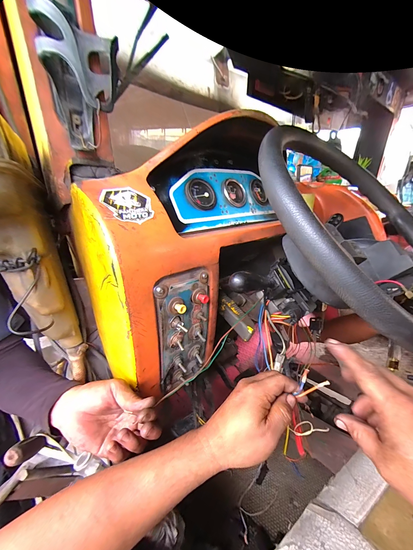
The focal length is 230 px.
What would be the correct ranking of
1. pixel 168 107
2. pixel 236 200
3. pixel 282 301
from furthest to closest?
1. pixel 168 107
2. pixel 236 200
3. pixel 282 301

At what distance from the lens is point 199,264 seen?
344 mm

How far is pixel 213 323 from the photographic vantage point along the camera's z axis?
40.2cm

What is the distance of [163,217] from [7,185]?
15.6 centimetres

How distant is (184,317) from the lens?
1.150 feet

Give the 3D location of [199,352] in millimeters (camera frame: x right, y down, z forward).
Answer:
(-13, 143, 403)

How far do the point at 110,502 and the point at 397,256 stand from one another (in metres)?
0.480

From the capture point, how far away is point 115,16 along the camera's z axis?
25.03 inches

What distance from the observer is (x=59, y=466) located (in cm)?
38.1

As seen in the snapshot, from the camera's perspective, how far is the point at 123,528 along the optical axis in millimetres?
204

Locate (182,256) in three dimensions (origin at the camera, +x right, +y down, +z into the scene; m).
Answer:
(-0.033, -0.022, 0.325)

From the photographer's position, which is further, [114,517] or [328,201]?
[328,201]

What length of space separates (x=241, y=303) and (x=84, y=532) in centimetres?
38.2

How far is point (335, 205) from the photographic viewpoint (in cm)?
56.3

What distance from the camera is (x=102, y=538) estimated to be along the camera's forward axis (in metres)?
0.196

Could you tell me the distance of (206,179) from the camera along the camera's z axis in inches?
16.99

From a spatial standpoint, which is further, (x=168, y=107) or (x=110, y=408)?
(x=168, y=107)

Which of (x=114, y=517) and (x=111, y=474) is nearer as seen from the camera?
(x=114, y=517)

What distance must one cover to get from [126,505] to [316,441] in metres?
0.674

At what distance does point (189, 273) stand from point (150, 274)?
2.57 inches

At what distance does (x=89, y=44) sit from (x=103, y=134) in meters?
0.092

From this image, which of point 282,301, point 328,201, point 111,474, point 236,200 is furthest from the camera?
point 328,201

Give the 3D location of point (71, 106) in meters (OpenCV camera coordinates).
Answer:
(-0.168, -0.205, 0.309)
